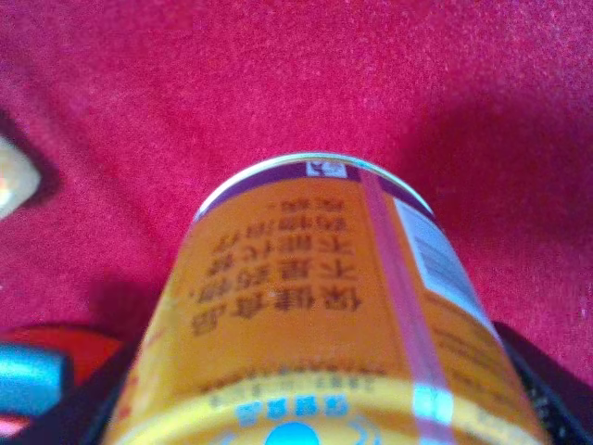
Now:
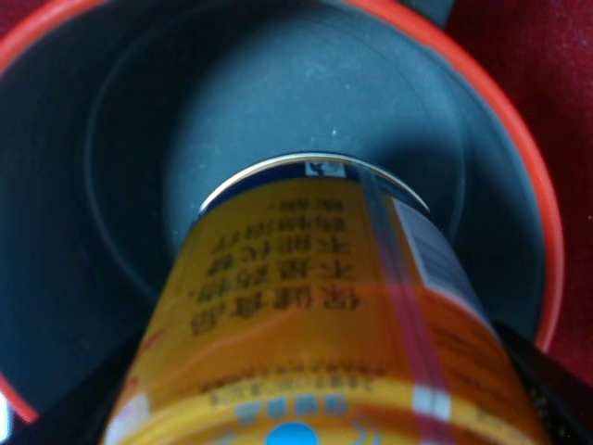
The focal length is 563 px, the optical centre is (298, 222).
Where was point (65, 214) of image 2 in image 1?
out of view
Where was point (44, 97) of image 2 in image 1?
out of view
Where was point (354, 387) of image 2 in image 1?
moved
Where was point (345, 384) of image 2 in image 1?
moved
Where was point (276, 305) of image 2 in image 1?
moved
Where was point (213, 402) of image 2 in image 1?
moved
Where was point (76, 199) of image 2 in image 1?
out of view
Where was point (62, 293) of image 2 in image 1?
out of view
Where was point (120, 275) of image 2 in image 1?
out of view
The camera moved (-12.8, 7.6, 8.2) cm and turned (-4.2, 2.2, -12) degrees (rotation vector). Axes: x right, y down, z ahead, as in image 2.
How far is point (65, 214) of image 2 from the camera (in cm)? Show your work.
Same point in image 1: out of view, so can't triangulate
Estimated depth: about 18.4 cm
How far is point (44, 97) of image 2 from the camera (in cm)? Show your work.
Same point in image 1: out of view, so can't triangulate
Estimated depth: about 15.0 cm
